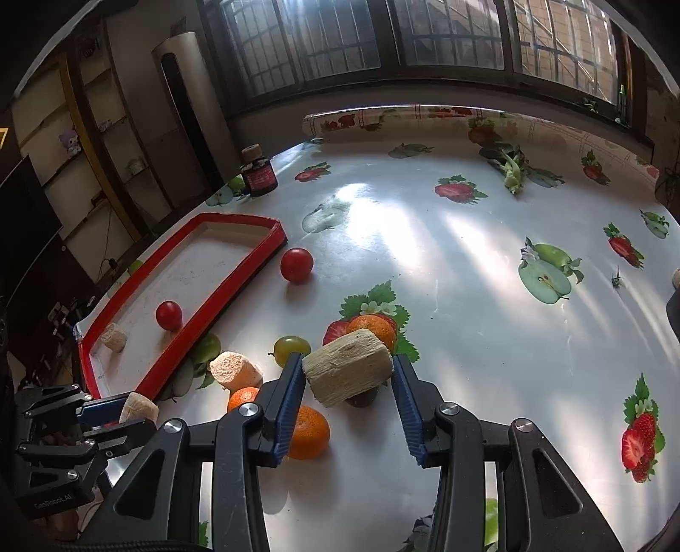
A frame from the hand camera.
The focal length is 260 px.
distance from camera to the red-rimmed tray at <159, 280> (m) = 0.32
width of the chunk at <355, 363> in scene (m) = 0.04
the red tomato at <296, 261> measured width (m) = 0.03
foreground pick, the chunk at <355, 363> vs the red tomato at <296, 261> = chunk
